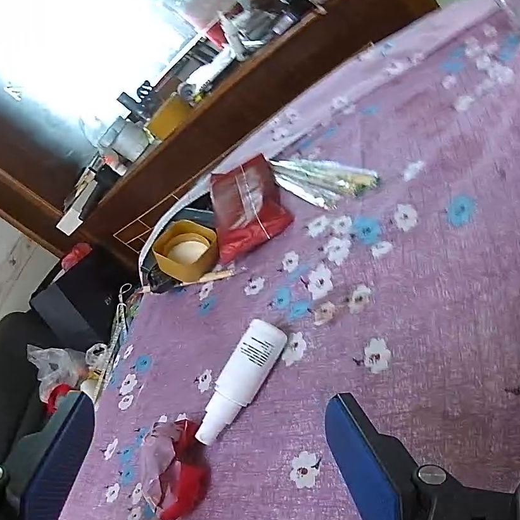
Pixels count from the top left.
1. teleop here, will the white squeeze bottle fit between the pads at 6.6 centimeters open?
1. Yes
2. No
1
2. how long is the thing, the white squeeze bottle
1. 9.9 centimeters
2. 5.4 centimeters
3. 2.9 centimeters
1
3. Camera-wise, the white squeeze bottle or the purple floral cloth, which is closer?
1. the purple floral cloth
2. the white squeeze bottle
1
